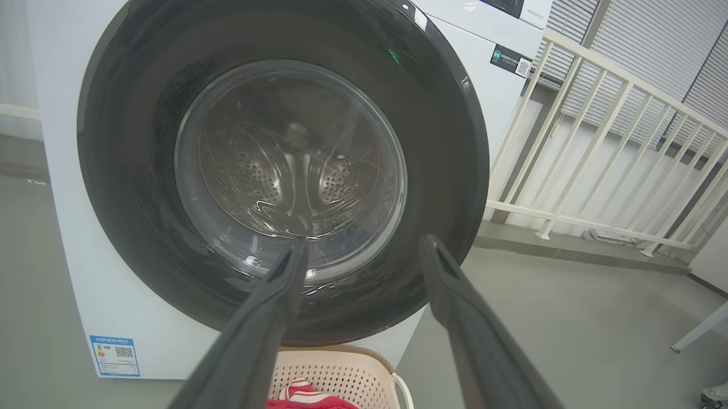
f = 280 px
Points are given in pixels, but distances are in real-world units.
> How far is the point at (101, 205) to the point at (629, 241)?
2.81 meters
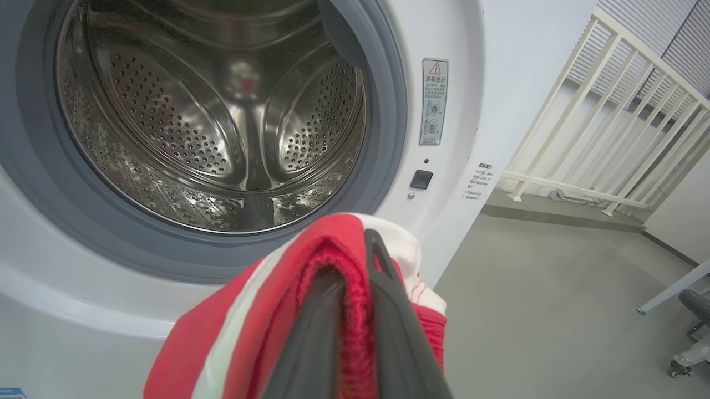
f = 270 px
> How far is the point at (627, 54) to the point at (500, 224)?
1.09 meters
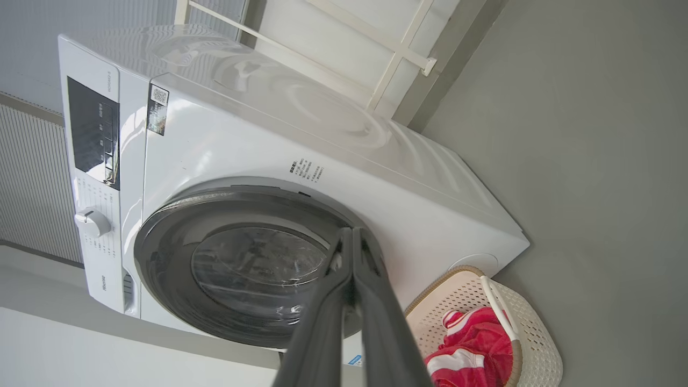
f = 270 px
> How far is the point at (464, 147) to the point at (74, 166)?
0.97 meters
